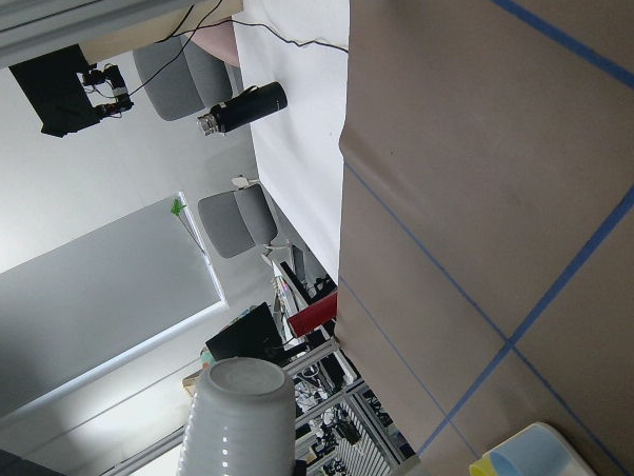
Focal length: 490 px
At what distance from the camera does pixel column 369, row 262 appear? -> 38.4 inches.
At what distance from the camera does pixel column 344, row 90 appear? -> 37.7 inches.
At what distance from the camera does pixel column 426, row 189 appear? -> 26.1 inches.
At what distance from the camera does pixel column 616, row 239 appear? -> 16.8 inches.
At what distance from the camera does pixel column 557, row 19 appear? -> 15.0 inches.
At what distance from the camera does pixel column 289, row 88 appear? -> 47.2 inches.
